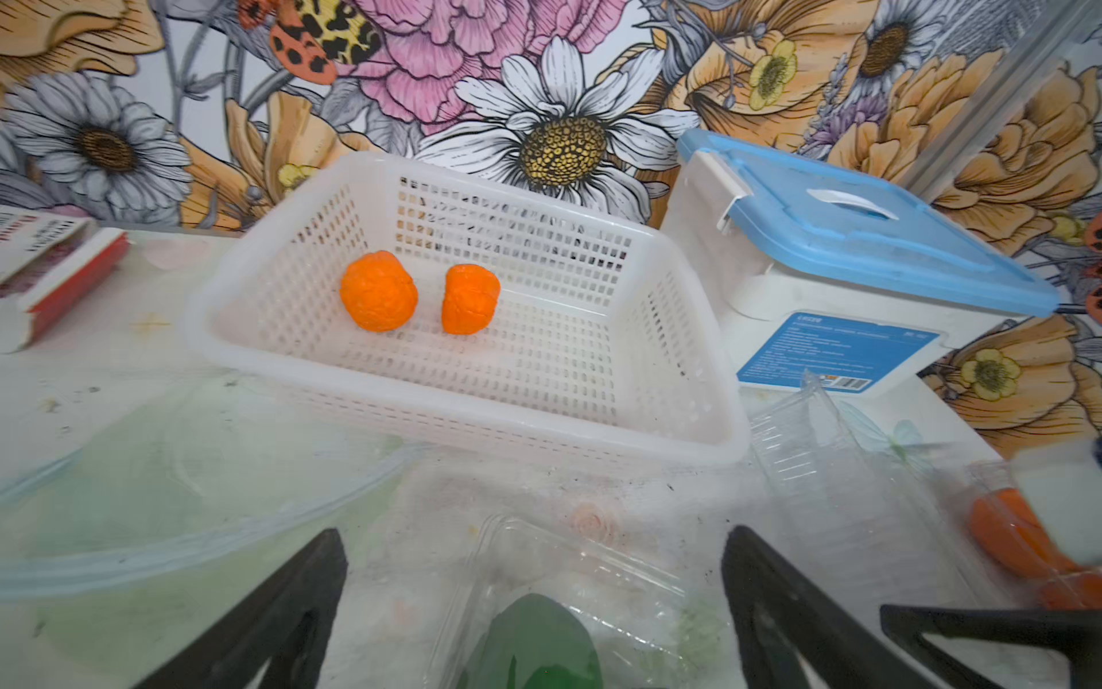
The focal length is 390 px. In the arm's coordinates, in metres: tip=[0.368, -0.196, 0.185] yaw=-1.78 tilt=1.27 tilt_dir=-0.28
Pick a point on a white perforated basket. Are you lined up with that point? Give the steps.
White perforated basket: pixel (594, 371)
Spot straight below the gripper: (465, 667)
Error right in the picture ~ 0.101 m
Error up in the picture ~ 0.224 m
Picture right, in the arm's axes = (cos(yaw), sin(yaw)) = (cos(-1.78), sin(-1.78)) = (-0.208, -0.978)
Picture up, in the arm's axes = (-sin(yaw), cos(yaw)) = (0.978, -0.208)
Move = error right * picture right + error up * picture up = 0.101 * (-0.208, -0.978) + 0.224 * (0.978, -0.208) = (0.198, -0.145) m
New position = tip + move = (0.368, -0.196) + (0.198, -0.145) = (0.566, -0.341) m
Distance to move = sqrt(0.198**2 + (-0.145)**2) = 0.245 m
Lined up (within 0.02 m)? 0.245 >= 0.02, so no
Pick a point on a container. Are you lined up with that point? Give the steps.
Container: pixel (847, 283)
Spot straight below the gripper: (465, 667)
Error right in the picture ~ 0.273 m
Error up in the picture ~ 0.227 m
Picture right, in the arm's axes = (cos(yaw), sin(yaw)) = (cos(-1.78), sin(-1.78)) = (-0.208, -0.978)
Picture up, in the arm's axes = (-sin(yaw), cos(yaw)) = (0.978, -0.208)
Move = error right * picture right + error up * picture up = 0.273 * (-0.208, -0.978) + 0.227 * (0.978, -0.208) = (0.165, -0.314) m
New position = tip + move = (0.368, -0.196) + (0.165, -0.314) = (0.533, -0.510) m
Distance to move = sqrt(0.165**2 + (-0.314)**2) = 0.355 m
Lined up (within 0.02 m)? 0.355 >= 0.02, so no
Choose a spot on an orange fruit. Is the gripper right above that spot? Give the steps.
Orange fruit: pixel (376, 285)
Spot straight below the gripper: (465, 667)
Error right in the picture ~ -0.110 m
Error up in the picture ~ 0.226 m
Picture right, in the arm's axes = (cos(yaw), sin(yaw)) = (cos(-1.78), sin(-1.78)) = (-0.208, -0.978)
Picture up, in the arm's axes = (-sin(yaw), cos(yaw)) = (0.978, -0.208)
Move = error right * picture right + error up * picture up = -0.110 * (-0.208, -0.978) + 0.226 * (0.978, -0.208) = (0.244, 0.061) m
New position = tip + move = (0.368, -0.196) + (0.244, 0.061) = (0.612, -0.135) m
Distance to move = sqrt(0.244**2 + 0.061**2) = 0.252 m
Lined up (within 0.02 m)? 0.252 >= 0.02, so no
